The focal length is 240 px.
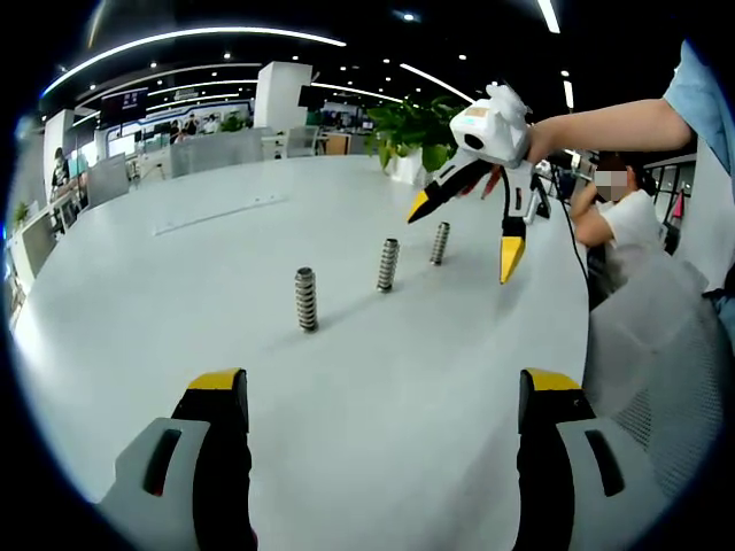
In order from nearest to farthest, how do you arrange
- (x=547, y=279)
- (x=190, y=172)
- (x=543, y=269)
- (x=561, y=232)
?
(x=547, y=279), (x=543, y=269), (x=561, y=232), (x=190, y=172)

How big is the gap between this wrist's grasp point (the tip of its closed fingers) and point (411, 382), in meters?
0.06

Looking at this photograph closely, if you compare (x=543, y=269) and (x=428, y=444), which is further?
(x=543, y=269)

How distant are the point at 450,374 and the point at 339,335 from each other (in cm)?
9.7

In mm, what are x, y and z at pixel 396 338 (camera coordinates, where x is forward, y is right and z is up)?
(202, 17, -60)

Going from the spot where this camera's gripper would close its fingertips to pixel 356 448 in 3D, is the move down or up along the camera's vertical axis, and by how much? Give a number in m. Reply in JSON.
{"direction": "down", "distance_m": 0.051}

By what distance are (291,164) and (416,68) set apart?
552.1cm

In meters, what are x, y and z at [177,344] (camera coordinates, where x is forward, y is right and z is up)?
(0.150, -0.173, -0.067)

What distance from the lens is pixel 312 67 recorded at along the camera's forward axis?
3.92 m

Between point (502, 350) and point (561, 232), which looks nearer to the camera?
point (502, 350)

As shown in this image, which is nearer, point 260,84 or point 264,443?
point 264,443

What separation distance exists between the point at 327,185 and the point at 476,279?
464mm

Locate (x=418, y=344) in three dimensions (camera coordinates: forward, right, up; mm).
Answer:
(198, 35, -65)

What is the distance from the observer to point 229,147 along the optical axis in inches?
32.14

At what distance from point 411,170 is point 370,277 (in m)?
0.54

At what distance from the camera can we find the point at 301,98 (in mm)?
2962

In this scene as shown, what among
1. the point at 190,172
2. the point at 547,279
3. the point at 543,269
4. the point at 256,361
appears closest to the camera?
the point at 256,361

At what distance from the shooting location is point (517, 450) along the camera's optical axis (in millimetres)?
113

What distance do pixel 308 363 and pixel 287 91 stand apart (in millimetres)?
5520

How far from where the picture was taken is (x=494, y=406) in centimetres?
14.7

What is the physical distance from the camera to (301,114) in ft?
13.76

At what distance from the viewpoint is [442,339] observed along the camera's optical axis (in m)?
0.21

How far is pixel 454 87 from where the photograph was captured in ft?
15.21

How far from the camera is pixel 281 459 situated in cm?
10.2

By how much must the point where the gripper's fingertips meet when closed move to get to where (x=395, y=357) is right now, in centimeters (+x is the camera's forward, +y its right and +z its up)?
(6.9, 1.1, -1.3)

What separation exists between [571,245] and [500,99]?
54.3 cm

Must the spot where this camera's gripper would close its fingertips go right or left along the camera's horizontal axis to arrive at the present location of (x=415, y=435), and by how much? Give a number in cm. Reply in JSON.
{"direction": "right", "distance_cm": 2.1}
